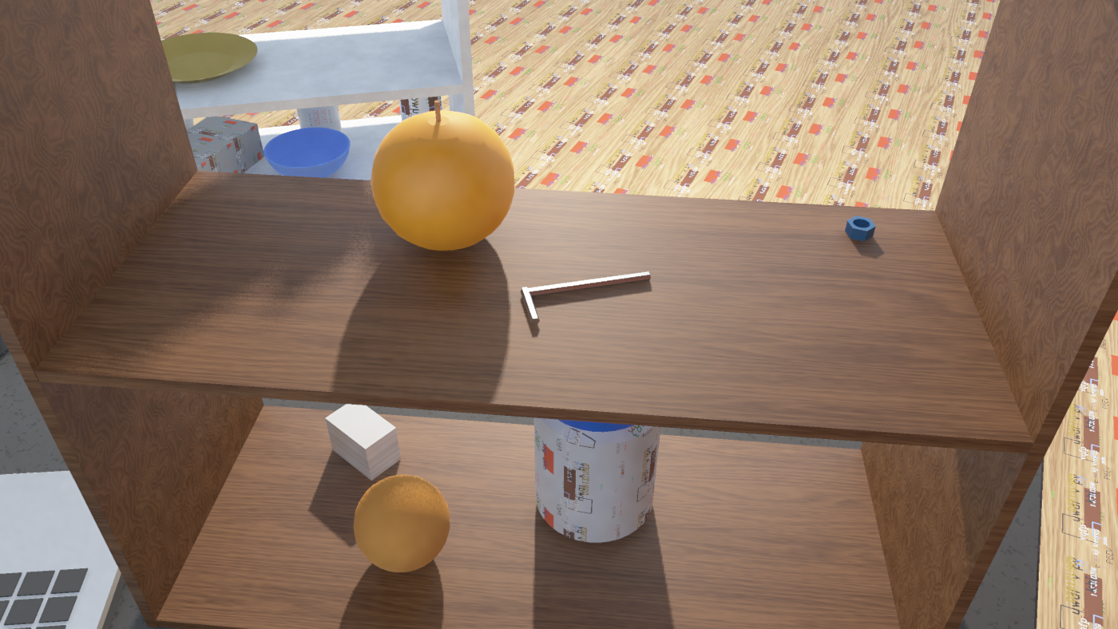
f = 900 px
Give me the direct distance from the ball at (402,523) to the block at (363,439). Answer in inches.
3.7 inches
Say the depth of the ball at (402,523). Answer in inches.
20.1 inches
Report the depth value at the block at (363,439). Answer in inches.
23.1 inches
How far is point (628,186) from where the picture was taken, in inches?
102.8 inches
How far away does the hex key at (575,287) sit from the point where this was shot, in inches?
17.3 inches
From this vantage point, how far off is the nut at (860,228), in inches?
18.7 inches
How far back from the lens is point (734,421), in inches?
14.7 inches
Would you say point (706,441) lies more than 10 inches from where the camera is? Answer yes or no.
yes
